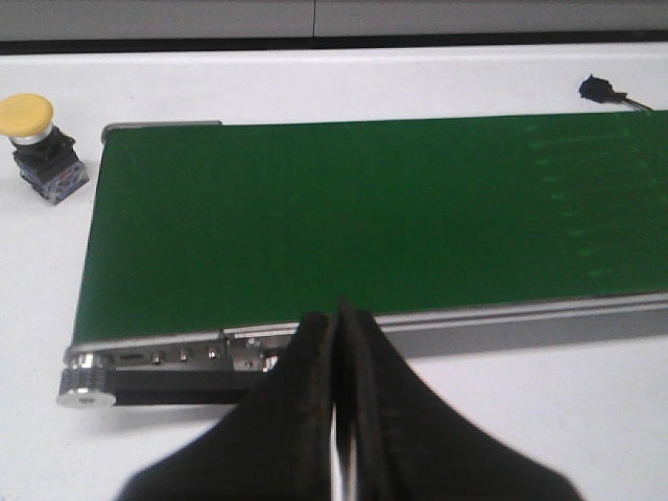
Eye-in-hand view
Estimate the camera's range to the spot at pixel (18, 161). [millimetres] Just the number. 366
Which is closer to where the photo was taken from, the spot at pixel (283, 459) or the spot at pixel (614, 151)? spot at pixel (283, 459)
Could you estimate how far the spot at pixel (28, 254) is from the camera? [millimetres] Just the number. 368
